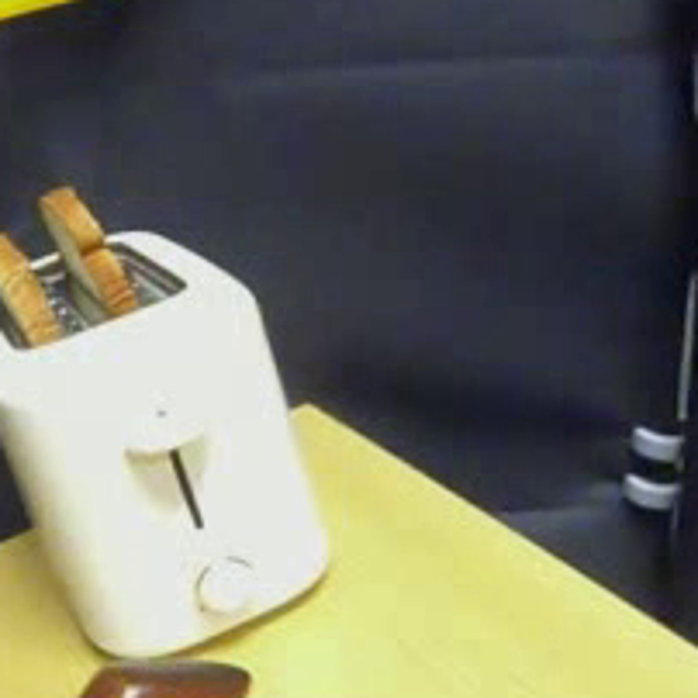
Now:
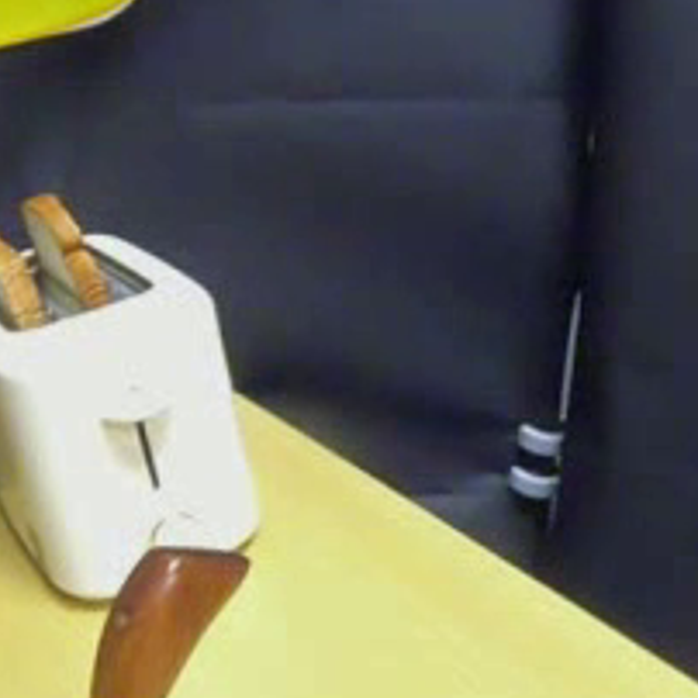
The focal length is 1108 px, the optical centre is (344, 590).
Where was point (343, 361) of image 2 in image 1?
[428, 359]
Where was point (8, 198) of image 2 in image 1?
[25, 194]
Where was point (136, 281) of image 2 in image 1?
[170, 282]
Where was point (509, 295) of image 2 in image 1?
[615, 278]
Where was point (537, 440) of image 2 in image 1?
[654, 444]
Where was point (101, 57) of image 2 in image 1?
[120, 28]
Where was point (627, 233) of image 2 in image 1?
out of view
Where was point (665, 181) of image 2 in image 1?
out of view
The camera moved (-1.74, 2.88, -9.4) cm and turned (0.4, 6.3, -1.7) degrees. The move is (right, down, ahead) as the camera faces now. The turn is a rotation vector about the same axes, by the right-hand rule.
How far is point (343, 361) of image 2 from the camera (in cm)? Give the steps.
In image 1: (428, 359)
Lens distortion: too large to triangulate
Depth by eye ≈ 78.8 cm
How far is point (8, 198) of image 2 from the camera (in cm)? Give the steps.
In image 1: (25, 194)
Lens distortion: too large to triangulate
Depth by eye ≈ 61.0 cm
